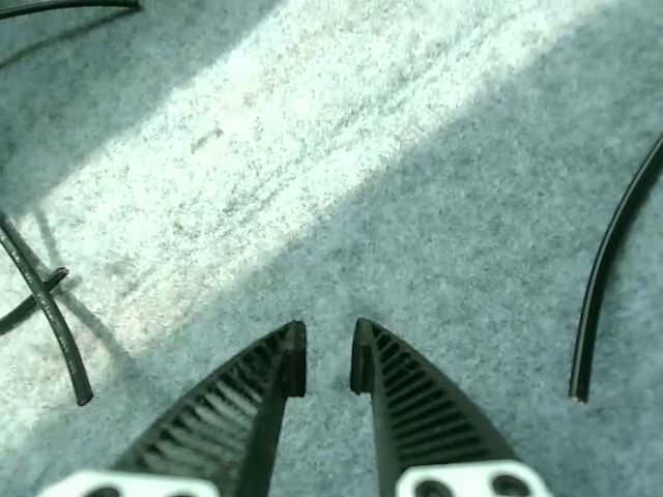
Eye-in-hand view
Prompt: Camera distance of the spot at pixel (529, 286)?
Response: 15.2 centimetres

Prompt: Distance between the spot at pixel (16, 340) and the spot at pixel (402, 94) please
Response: 18.1 centimetres

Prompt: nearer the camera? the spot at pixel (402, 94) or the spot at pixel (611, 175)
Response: the spot at pixel (611, 175)

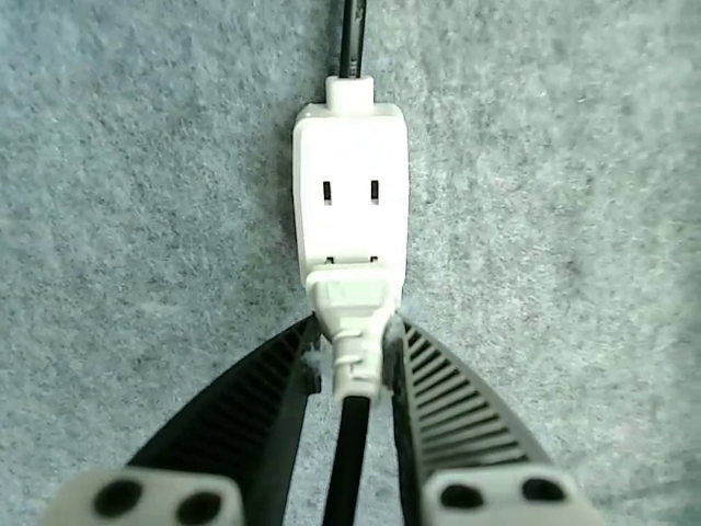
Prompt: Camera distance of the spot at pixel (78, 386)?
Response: 19.8 centimetres

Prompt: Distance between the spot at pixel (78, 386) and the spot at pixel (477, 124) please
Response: 17.9 centimetres

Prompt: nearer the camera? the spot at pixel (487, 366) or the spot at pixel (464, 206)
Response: the spot at pixel (464, 206)

